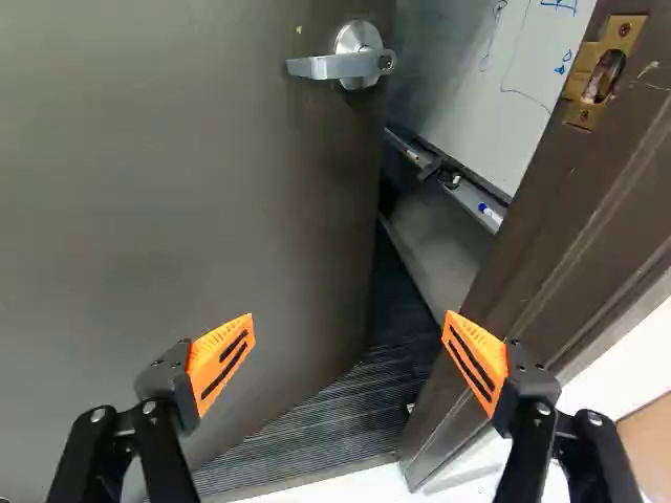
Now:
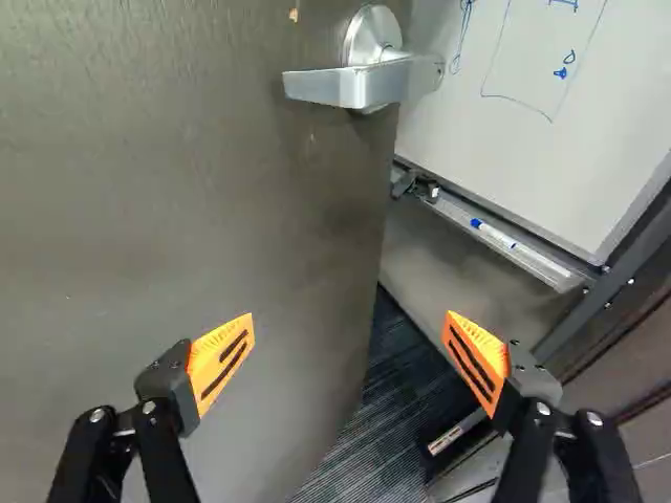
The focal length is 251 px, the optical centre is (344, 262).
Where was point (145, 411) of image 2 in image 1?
on the gripper
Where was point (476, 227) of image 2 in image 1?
[481, 211]
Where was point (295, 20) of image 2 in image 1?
[299, 32]
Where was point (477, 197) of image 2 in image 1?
[487, 183]
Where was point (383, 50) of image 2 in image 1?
[360, 47]
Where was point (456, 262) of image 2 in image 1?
[473, 252]
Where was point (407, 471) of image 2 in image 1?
[385, 424]
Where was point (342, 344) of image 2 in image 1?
[337, 280]
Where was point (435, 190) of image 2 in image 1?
[457, 177]
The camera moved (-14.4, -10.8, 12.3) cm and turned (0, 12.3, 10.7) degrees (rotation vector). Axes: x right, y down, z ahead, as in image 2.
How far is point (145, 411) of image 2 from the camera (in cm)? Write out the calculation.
In image 1: it moves with the camera, so can't triangulate
Depth by eye ~ 9.9 cm
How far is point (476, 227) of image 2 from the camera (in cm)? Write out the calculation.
In image 1: (481, 211)
Lens distortion: small
Without the rotation = (481, 211) rotated by (0, -12.3, -10.7) degrees = (407, 197)
Disparity in x = 407 - 476 = -69 px
Pixels from centre = 407 - 344 = 63 px
Depth = (focal length * move right - pixels from centre * move ahead) / disparity = (251 * (-14.4) - 63 * 12.3) / (-69) = (-3614.4 - 774.9) / (-69) = -4389.3 / (-69) = 63.6 cm
